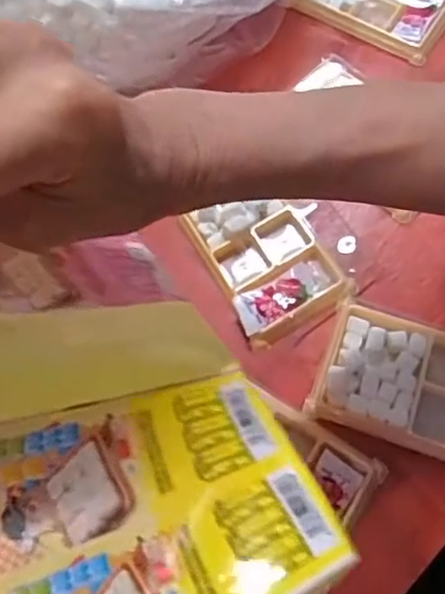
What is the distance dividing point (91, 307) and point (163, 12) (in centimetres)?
27.4

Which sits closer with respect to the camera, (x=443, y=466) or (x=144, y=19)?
(x=443, y=466)

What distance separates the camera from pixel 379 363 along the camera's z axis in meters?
0.41

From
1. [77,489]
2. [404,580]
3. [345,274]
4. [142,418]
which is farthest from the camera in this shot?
[345,274]

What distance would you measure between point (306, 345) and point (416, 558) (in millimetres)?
137

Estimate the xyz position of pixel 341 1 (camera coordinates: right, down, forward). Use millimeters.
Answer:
(99, -247, 507)

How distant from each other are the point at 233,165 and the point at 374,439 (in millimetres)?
236

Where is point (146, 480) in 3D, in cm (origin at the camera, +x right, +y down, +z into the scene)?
(-2.5, 6.1, 23.7)

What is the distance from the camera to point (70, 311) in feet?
0.76

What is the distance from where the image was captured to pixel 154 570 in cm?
22.4

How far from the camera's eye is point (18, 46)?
0.528ft

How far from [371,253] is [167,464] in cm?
24.1

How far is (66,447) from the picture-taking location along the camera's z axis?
0.736 feet

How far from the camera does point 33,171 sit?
0.533 ft

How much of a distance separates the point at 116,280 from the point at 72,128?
10.8cm

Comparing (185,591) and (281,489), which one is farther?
(281,489)

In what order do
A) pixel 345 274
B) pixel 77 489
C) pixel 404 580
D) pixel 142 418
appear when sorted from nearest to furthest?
pixel 77 489 < pixel 142 418 < pixel 404 580 < pixel 345 274

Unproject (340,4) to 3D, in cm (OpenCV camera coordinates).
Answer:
(9.8, -24.4, 50.8)

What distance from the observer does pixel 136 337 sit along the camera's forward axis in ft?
0.82

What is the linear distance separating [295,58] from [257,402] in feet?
1.12

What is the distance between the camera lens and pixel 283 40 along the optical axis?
515 mm

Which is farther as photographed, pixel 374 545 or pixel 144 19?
pixel 144 19

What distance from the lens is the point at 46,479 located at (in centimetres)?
21.8
